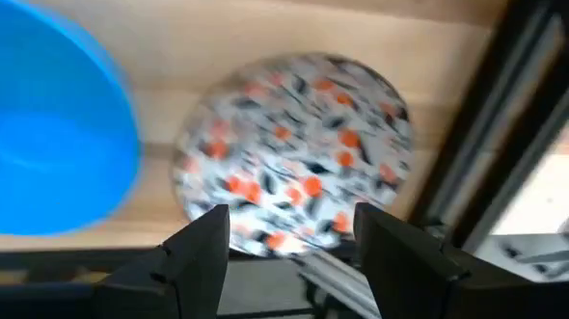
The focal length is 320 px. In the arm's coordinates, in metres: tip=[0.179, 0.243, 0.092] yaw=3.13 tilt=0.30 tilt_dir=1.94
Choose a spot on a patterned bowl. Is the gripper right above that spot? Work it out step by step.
Patterned bowl: at (294, 152)
Spot straight below the gripper: (261, 91)
Offset right in the picture ≈ 0.015 m
Offset up in the picture ≈ -0.025 m
Picture right, in the arm's axes = (cos(yaw), sin(yaw)) = (cos(3.13), sin(3.13)) = (-1.000, 0.012)
Picture up, in the arm's axes = (-sin(yaw), cos(yaw)) = (-0.012, -1.000)
Move = offset right · picture right + offset up · picture up = 0.015 · (-1.000, 0.012) + (-0.025) · (-0.012, -1.000) = (-0.015, 0.025) m
New position = tip + move = (0.179, 0.243) + (-0.015, 0.025) = (0.164, 0.268) m
Distance to move = √((-0.015)² + 0.025²) = 0.029 m
Lined up (within 0.02 m)? 0.029 ≥ 0.02, so no
